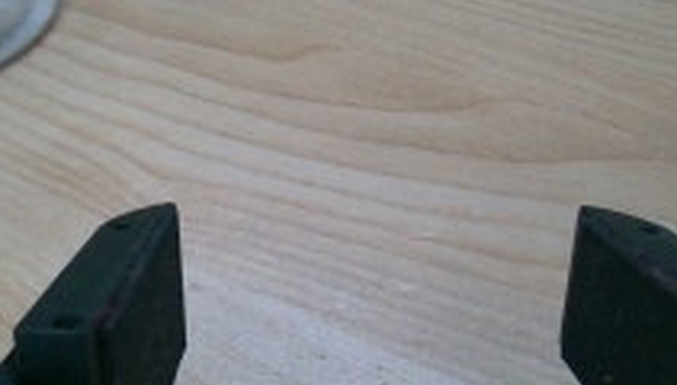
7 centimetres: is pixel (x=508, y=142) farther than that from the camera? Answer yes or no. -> Yes
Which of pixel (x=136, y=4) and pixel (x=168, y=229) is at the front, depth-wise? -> Pixel (x=168, y=229)
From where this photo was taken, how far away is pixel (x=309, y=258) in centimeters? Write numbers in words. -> Sixteen centimetres
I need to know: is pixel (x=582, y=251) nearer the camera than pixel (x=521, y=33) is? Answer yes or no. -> Yes
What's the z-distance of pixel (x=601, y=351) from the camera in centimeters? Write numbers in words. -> Nine centimetres
